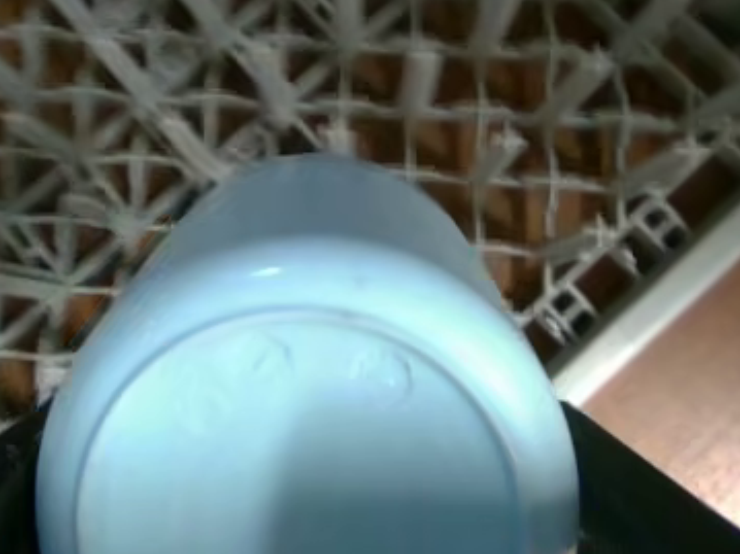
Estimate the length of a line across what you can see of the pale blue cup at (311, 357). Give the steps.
Actual size ≈ 5.1 cm
Edges: (77, 357), (534, 357)
Size in pixels = 534 − 77 = 457 px
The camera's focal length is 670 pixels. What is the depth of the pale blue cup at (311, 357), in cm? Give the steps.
Depth = focal length × actual size / size in pixels = 670 × 5.1 / 457 = 7.5 cm
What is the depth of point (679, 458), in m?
0.342
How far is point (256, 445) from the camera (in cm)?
7.0
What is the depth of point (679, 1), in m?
0.346
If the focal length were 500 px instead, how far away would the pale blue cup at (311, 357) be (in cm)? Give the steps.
Depth = focal length × actual size / size in pixels = 500 × 5.1 / 457 = 5.6 cm
